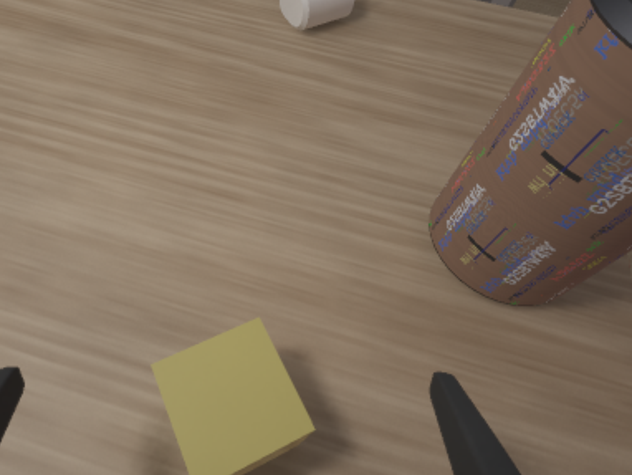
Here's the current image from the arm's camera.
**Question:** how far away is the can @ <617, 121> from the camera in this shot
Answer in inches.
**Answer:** 5.2 in

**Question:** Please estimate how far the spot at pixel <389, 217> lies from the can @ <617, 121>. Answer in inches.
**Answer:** 4.3 in

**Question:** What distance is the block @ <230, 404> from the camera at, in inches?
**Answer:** 5.5 in

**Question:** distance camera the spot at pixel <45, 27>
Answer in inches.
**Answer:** 10.1 in

